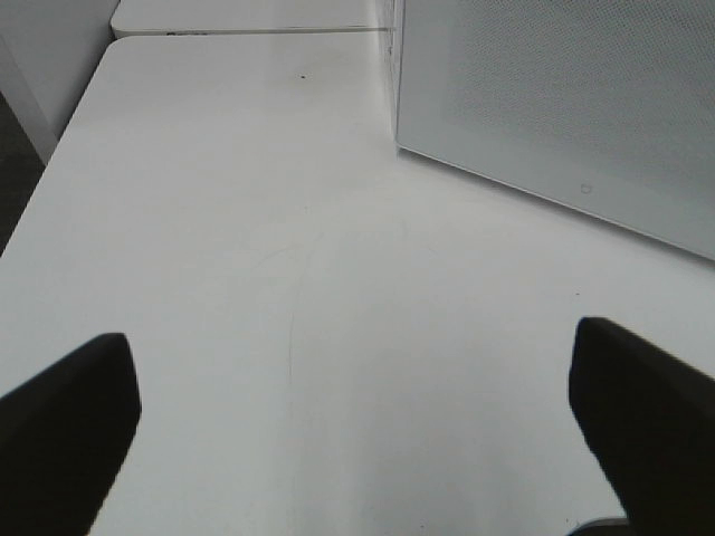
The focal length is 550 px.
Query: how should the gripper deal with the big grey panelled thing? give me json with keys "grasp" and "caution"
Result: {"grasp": "don't try to pinch its broad flat face; look for an edge or handle from another view first", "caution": "most of it is out of frame, so move slowly and avoid bumping it"}
Query: What's the depth to the spot at (569, 441), in centimeters?
Result: 36.1 centimeters
Query: The point @ (559, 102) is how far from the camera, in centimeters?
Result: 41.1 centimeters
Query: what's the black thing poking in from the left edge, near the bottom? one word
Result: gripper
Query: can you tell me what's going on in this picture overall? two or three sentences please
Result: a wrist camera is looking down at a mostly bare, pale surface with a few faint marks and specks on it. a big grey panel with a fine dotted texture stands at the upper right, and it's cut off by the frame. the dark tips of the gripper poke in from the left and right, with nothing held between them.
